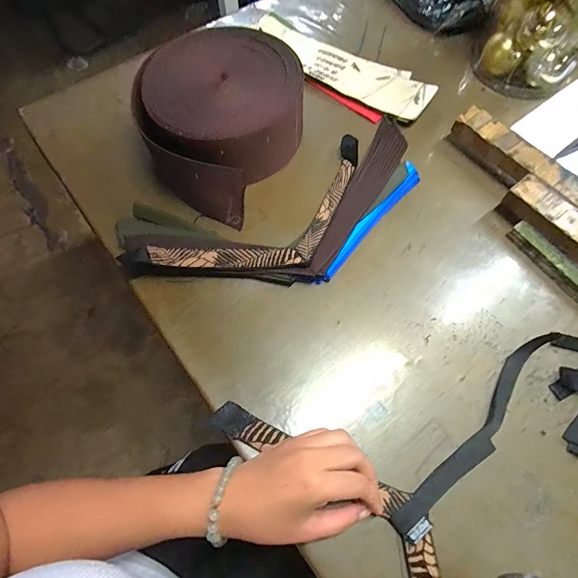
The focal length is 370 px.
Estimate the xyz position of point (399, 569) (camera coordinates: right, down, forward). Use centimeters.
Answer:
(9.1, 23.1, 30.6)

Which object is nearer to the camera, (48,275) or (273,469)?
(273,469)

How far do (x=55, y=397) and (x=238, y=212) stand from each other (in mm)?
981

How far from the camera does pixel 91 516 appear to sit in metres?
0.30

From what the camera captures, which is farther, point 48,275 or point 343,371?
point 48,275

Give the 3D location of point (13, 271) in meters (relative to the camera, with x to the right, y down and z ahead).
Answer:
(-0.967, -0.061, 1.303)

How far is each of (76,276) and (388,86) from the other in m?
1.19

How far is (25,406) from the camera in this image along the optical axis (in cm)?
107.1

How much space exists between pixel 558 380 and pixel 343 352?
0.703 feet

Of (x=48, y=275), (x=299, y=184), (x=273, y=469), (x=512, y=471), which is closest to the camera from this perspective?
(x=273, y=469)

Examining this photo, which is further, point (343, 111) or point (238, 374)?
point (343, 111)

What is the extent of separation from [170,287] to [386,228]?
262mm

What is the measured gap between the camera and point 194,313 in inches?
15.94

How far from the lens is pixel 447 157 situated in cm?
49.6

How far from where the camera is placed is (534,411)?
36.0cm

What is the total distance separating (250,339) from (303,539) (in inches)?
7.22

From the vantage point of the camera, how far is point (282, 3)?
622mm

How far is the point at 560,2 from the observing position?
1.468 ft

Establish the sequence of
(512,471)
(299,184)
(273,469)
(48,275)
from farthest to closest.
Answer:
(48,275), (299,184), (512,471), (273,469)

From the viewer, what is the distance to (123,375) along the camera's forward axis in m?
1.10

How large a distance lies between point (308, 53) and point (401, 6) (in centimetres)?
19.4

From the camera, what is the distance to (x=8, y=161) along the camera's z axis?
1.54 meters

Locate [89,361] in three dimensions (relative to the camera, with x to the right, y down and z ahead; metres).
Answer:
(-0.608, 0.220, 1.132)
